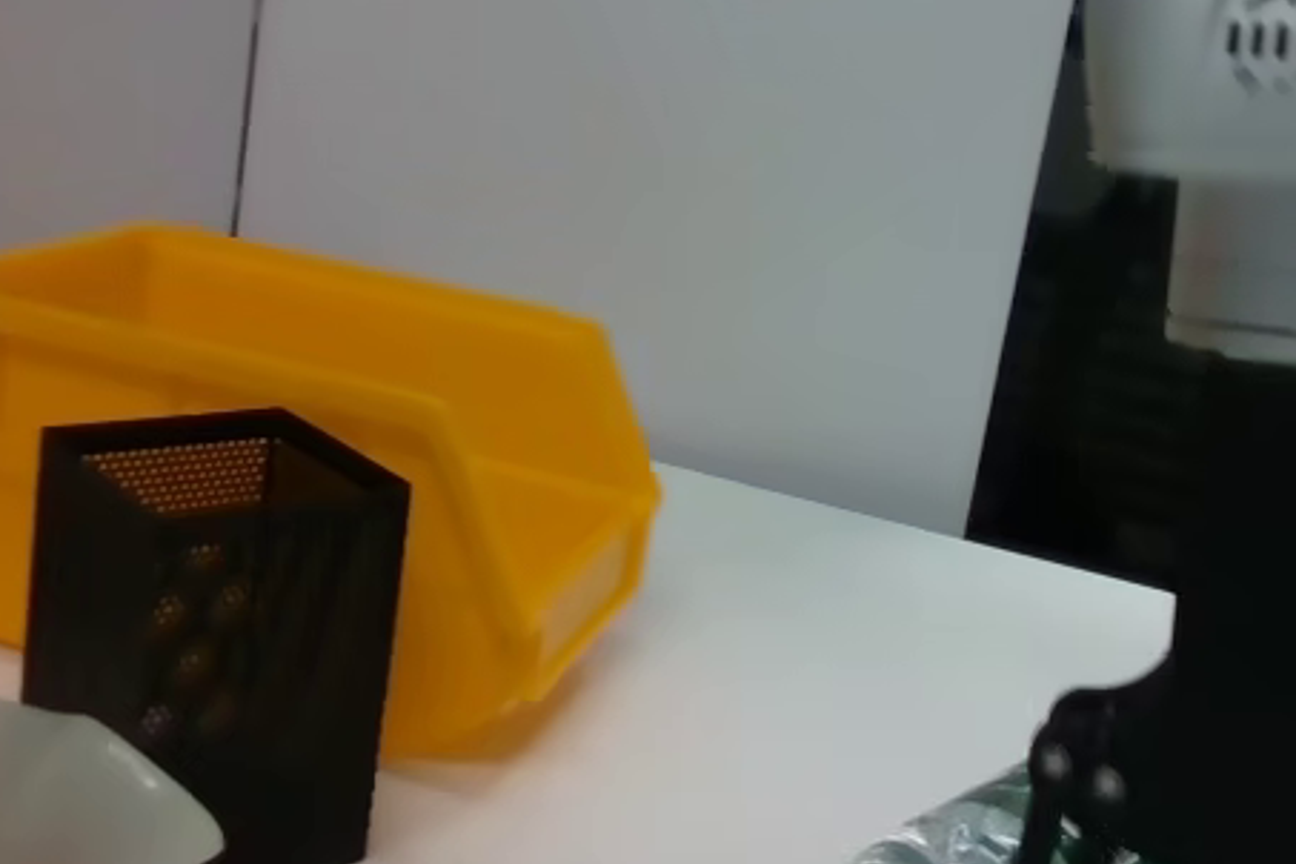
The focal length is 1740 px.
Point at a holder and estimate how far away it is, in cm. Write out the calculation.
Position in the image: (216, 645)
Edges: (23, 641), (391, 668)
Apparent size = √((391 − 23)² + (668 − 641)²) = 369 px
Real size ≈ 9.5 cm
Distance = focal length × real size ÷ apparent size = 1740 × 9.5 ÷ 369 = 44.8 cm
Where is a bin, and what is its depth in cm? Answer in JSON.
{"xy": [313, 404], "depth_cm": 50.8}
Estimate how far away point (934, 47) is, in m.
0.836
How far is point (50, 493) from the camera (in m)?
0.451
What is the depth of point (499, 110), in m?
0.873
